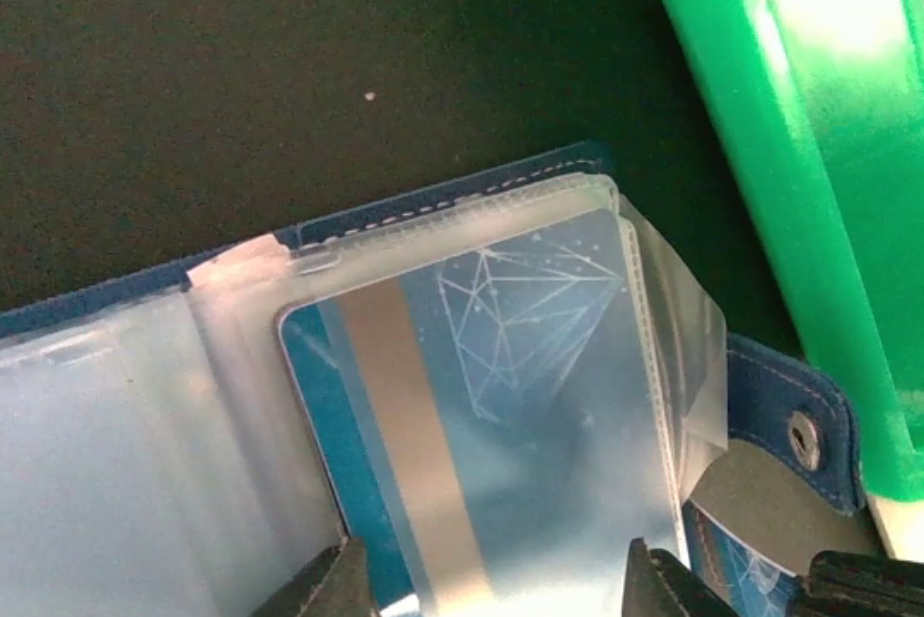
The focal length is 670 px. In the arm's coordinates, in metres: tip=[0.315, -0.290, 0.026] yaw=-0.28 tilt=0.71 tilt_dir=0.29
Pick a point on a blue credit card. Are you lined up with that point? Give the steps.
Blue credit card: pixel (475, 387)
Spot straight below the gripper: (475, 568)
Offset right in the picture ≈ 0.000 m
Offset up in the picture ≈ 0.028 m
Picture right, in the arm's axes = (cos(yaw), sin(yaw)) = (cos(-0.28), sin(-0.28)) = (0.961, -0.276)
Picture up, in the arm's axes = (-sin(yaw), cos(yaw)) = (0.276, 0.961)
Move = offset right · picture right + offset up · picture up = 0.000 · (0.961, -0.276) + 0.028 · (0.276, 0.961) = (0.008, 0.027) m
Target = tip + move = (0.315, -0.290) + (0.008, 0.027) = (0.323, -0.263) m
Distance to move = √(0.008² + 0.027²) = 0.028 m
Lined up (within 0.02 m)? 0.028 ≥ 0.02, so no
